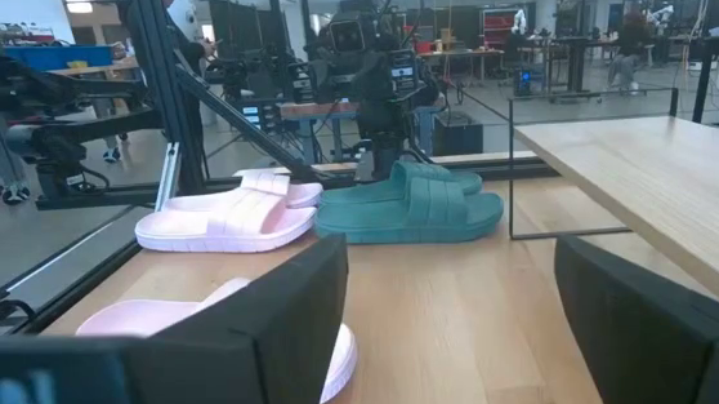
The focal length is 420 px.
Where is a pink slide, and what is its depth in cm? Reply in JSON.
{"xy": [250, 223], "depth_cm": 53.9}
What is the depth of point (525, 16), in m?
3.996
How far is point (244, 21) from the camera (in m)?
2.376
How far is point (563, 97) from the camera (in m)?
3.940
